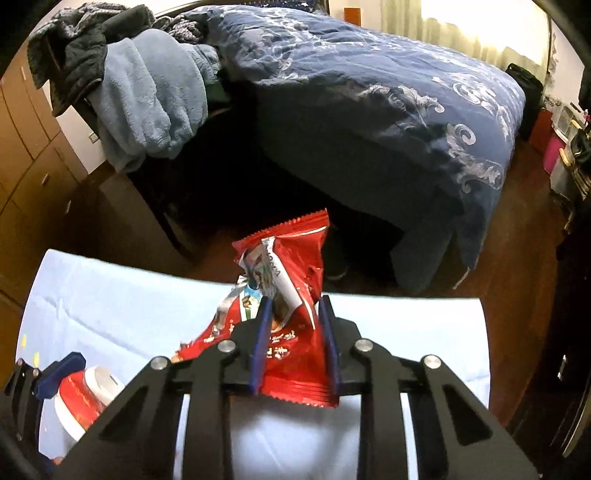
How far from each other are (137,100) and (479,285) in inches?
43.56

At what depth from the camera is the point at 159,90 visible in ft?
1.088

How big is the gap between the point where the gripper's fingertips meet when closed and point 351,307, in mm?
34

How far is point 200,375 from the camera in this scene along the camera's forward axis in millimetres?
60

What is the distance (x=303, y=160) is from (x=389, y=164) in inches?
8.71

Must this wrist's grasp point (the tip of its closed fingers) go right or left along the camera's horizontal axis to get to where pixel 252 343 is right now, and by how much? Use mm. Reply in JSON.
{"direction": "left", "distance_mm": 18}

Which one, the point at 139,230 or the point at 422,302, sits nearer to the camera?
the point at 422,302

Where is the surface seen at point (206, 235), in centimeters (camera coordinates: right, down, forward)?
(-36.6, -4.0, 87.4)

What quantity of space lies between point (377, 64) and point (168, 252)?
0.958 metres

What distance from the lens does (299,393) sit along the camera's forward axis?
84mm

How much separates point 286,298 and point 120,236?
127.9 centimetres

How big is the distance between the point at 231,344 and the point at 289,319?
0.112 feet

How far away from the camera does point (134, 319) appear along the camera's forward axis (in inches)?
5.44

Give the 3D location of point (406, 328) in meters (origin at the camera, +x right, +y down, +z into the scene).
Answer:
(0.069, 0.051, 0.122)

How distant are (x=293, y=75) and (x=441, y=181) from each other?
0.314 m

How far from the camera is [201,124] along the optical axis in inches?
17.85

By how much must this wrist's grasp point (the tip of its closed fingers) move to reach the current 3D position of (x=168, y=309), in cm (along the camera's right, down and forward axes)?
(-9.4, 1.0, 1.3)

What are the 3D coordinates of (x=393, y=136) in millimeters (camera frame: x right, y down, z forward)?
(130, -146, 261)

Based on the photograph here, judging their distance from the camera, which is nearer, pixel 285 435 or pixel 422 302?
pixel 285 435

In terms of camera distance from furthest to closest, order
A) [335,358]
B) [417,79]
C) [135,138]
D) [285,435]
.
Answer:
1. [135,138]
2. [417,79]
3. [285,435]
4. [335,358]

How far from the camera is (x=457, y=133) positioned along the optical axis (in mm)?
200

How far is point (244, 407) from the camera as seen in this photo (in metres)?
0.105

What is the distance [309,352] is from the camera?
0.306 feet

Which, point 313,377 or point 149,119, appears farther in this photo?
point 149,119

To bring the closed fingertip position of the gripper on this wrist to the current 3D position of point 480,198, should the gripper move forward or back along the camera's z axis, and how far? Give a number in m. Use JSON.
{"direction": "forward", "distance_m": 0.074}

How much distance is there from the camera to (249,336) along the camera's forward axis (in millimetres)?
85

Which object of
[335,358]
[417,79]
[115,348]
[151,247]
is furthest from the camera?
[151,247]
